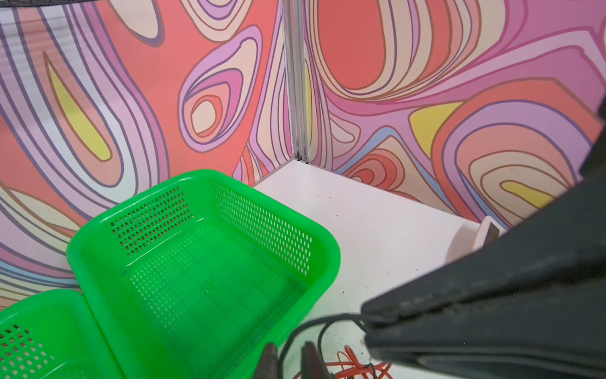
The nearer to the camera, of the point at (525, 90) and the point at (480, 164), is the point at (525, 90).
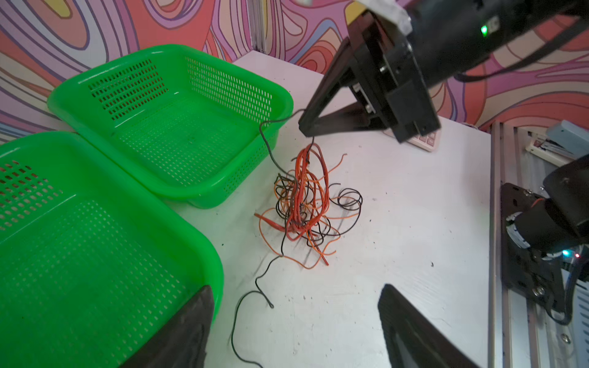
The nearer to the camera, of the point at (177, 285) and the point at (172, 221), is the point at (172, 221).
